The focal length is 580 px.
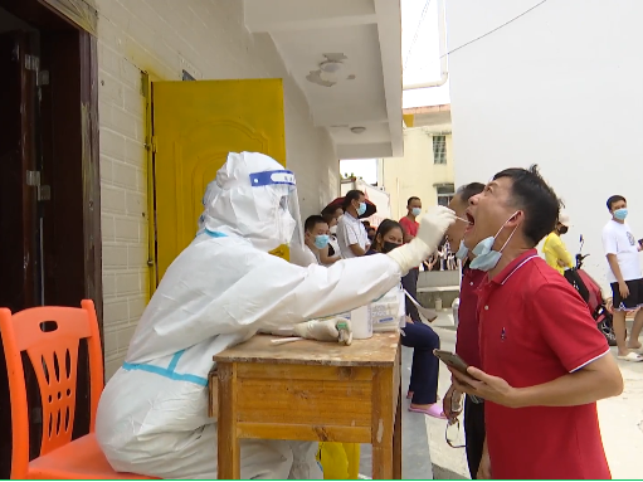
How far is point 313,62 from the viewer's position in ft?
21.8

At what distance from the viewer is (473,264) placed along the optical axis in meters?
1.62

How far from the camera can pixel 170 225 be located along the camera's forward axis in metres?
3.12

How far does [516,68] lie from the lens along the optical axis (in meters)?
9.22

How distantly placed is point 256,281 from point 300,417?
39cm

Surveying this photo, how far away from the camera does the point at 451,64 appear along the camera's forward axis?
31.1 feet

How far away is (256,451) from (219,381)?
32cm

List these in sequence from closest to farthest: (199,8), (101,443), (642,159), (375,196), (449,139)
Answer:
(101,443) < (199,8) < (642,159) < (375,196) < (449,139)

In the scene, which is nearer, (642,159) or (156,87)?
(156,87)

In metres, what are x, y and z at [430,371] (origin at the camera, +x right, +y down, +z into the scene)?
(0.74, 0.88, 3.89)

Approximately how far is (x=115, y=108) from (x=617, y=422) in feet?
12.1

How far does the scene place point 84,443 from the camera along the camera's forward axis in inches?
75.0

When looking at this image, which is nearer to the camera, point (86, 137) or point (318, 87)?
point (86, 137)

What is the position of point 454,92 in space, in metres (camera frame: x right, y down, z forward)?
(2.20, -2.45, 9.46)

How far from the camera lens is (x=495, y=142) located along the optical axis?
363 inches

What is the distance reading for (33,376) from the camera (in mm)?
2586

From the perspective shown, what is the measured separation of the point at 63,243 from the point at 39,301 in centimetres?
32

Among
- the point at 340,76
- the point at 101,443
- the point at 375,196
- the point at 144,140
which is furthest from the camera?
the point at 375,196

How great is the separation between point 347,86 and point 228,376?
6.53m

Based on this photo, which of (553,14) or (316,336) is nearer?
(316,336)

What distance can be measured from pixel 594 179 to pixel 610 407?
5456 millimetres

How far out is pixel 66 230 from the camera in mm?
2517

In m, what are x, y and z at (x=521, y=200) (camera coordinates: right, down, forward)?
(0.55, -0.11, 1.57)
